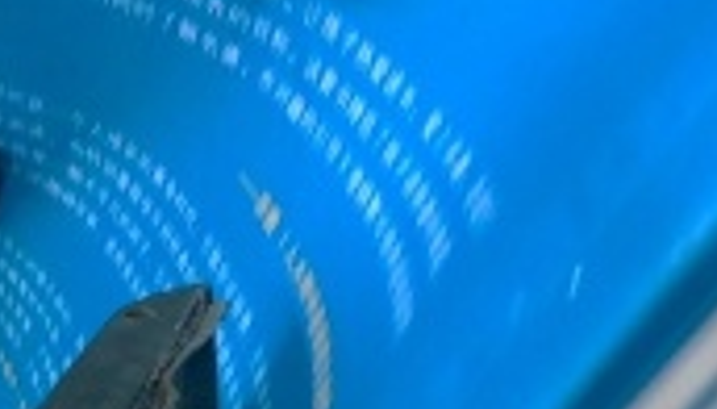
[request] What is the depth value of the spot at (97,131)?
[reply] About 15.5 cm.
[request] What is the depth value of the spot at (97,98)?
[reply] About 15.2 cm.
[request] What is the depth value of the spot at (43,52)?
[reply] About 15.2 cm.
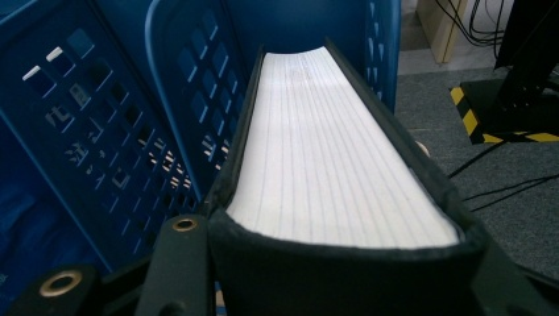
[request] What is the depth value of the spot at (545,190)?
[reply] About 91.8 cm.
[request] What is the depth value of the spot at (58,109)?
[reply] About 15.2 cm.
[request] What is the depth value of the spot at (194,141)?
[reply] About 12.8 cm.
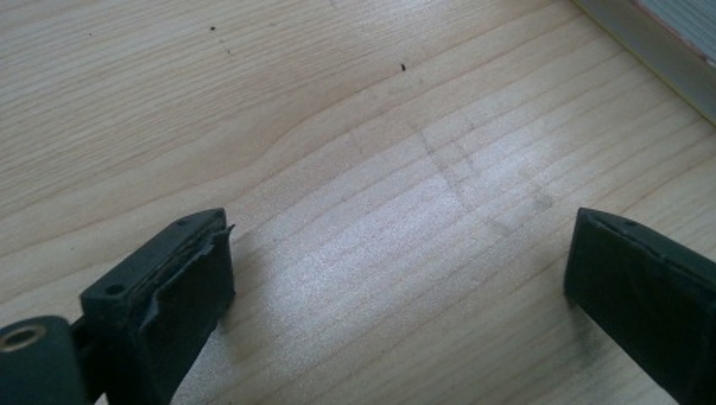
[request] What is the depth value of the spot at (460,188)?
[reply] About 10.9 cm.
[request] What is the depth value of the spot at (504,388)?
[reply] About 9.0 cm.
[request] What is the depth value of the spot at (438,75)?
[reply] About 12.4 cm.
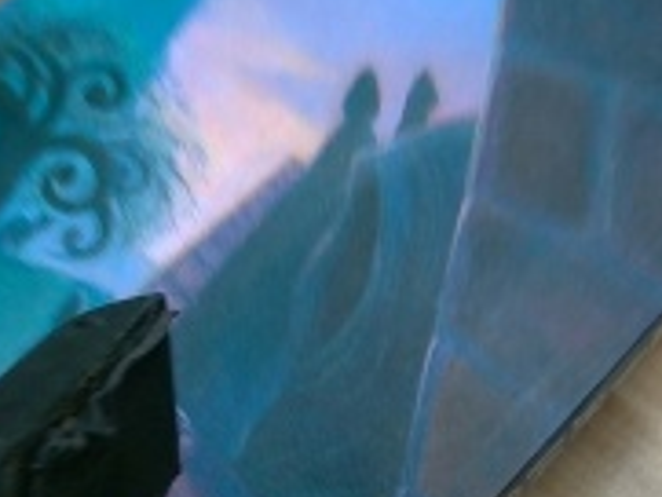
[request] What is the depth value of the spot at (283,111)?
[reply] About 16.7 cm.
[request] What is the depth value of the spot at (495,381)?
[reply] About 12.7 cm.
[request] What is the depth value of the spot at (294,268)?
[reply] About 14.1 cm.
